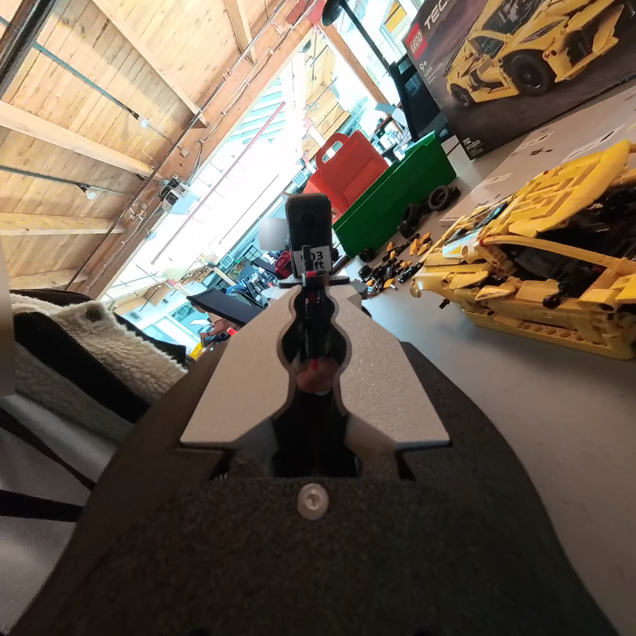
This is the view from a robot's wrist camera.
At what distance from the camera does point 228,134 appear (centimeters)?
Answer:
470.4 cm
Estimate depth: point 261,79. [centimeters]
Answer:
448.8 cm
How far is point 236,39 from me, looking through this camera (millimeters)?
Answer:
4091 mm
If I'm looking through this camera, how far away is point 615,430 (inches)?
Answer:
4.7 in
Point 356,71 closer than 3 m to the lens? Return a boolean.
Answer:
false
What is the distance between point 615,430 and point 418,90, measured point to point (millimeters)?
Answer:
1916 mm
